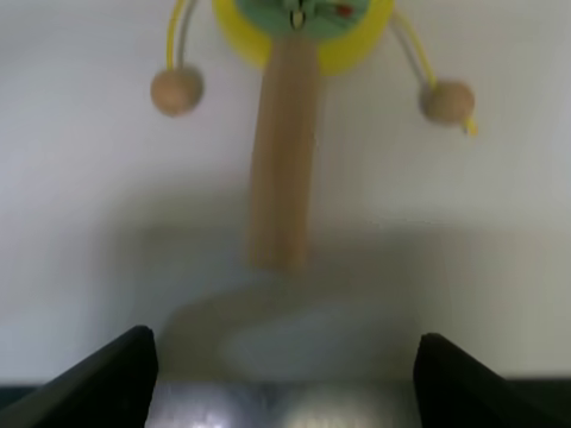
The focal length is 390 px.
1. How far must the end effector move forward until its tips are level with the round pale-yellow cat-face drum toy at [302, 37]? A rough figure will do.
Something like 4 centimetres.
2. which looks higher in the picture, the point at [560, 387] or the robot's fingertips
In the picture, the robot's fingertips appear higher than the point at [560, 387].
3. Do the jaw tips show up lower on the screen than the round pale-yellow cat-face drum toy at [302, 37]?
Yes.
